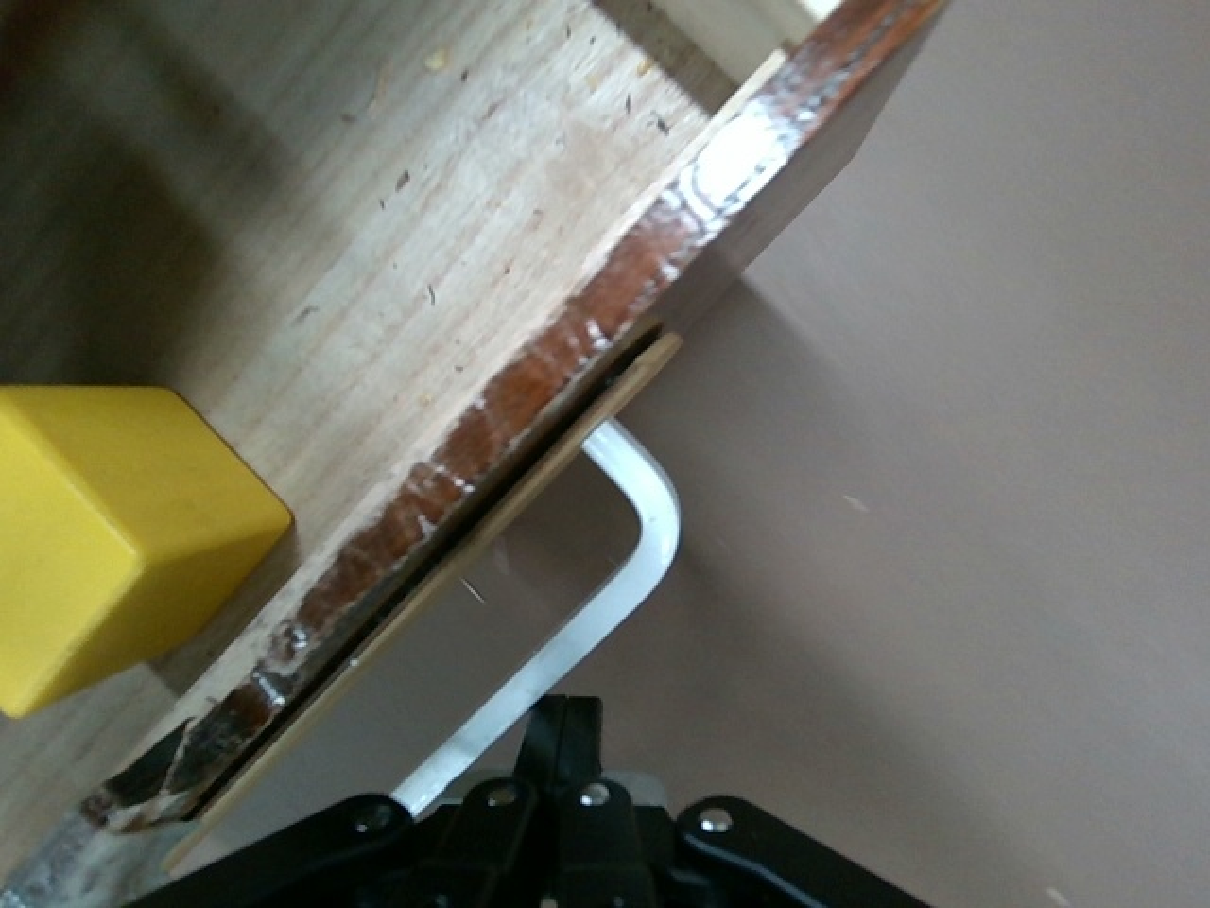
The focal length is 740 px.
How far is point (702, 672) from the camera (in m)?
0.315
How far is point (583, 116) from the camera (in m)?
0.175
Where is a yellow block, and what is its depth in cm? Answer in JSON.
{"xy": [114, 540], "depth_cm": 15.0}
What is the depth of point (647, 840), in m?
0.110
